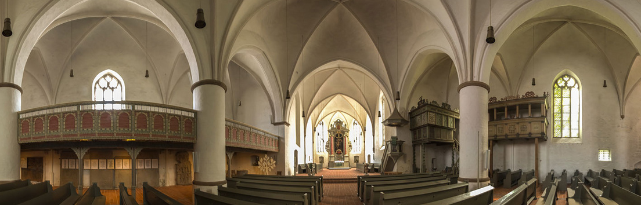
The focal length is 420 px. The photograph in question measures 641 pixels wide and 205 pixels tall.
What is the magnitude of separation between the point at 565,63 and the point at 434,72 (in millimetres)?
6261

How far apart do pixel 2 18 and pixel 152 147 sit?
529 centimetres

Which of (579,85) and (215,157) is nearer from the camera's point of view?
(215,157)

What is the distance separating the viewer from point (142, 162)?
15.7 metres

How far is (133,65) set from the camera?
2043 centimetres

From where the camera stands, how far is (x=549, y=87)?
20.4 m

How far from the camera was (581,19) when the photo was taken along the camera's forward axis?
1784 centimetres

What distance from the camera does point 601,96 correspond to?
786 inches

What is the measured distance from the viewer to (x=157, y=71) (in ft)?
67.6

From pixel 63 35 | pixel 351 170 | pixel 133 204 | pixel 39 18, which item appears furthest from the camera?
pixel 351 170

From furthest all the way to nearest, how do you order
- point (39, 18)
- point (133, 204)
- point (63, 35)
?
point (63, 35) > point (39, 18) > point (133, 204)

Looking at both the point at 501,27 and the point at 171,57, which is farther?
the point at 171,57

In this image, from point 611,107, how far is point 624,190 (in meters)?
17.0

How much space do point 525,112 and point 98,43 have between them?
20.1m

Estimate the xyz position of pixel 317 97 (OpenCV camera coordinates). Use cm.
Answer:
(-22, -34, 2832)

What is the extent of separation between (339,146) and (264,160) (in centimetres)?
1990

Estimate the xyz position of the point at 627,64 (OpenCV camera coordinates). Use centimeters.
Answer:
(1450, -179, 1940)

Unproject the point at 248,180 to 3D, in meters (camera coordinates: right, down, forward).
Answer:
(-1.80, 1.97, 10.42)

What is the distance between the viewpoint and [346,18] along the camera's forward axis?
18112 millimetres

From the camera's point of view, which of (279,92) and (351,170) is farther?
(351,170)

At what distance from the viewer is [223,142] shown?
12522 millimetres

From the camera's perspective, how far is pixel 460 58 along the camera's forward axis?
13016mm

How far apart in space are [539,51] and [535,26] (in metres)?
1.79
